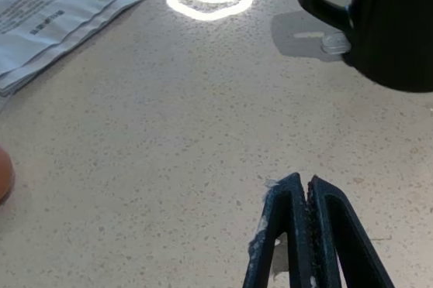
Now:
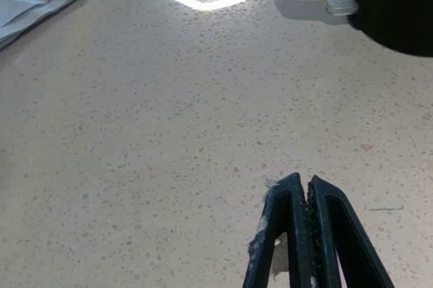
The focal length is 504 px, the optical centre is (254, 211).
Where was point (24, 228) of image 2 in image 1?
[46, 260]
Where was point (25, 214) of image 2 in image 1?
[47, 246]
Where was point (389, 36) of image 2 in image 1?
[380, 72]
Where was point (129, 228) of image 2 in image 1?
[141, 258]
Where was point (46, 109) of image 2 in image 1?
[64, 146]
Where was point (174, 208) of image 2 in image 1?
[182, 240]
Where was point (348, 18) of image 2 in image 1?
[341, 55]
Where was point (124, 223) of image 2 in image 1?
[137, 254]
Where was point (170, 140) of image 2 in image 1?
[177, 175]
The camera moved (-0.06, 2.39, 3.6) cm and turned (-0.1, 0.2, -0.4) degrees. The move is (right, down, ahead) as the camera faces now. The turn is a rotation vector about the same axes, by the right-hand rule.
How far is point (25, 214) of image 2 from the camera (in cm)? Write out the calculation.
Same point in image 1: (47, 246)
Lens distortion: small
With the camera's turn undone = (47, 246) rotated by (0.1, -0.2, 0.4) degrees = (45, 244)
Parallax in y = 244 − 214 = 30 px
Pixels from centre = 244 − 211 = 33 px
Depth = (focal length × move down − pixels from centre × move ahead) / parallax = (504 × 2.39 − 33 × 3.6) / 30 = (1204.56 − 118.8) / 30 = 1085.76 / 30 = 36.2 cm
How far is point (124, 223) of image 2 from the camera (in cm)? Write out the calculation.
Same point in image 1: (137, 254)
Lens distortion: small
With the camera's turn undone = (137, 254) rotated by (0.1, -0.2, 0.4) degrees = (135, 252)
Parallax in y = 252 − 223 = 29 px
Pixels from centre = 252 − 211 = 41 px
Depth = (focal length × move down − pixels from centre × move ahead) / parallax = (504 × 2.39 − 41 × 3.6) / 29 = (1204.56 − 147.6) / 29 = 1056.96 / 29 = 36.4 cm
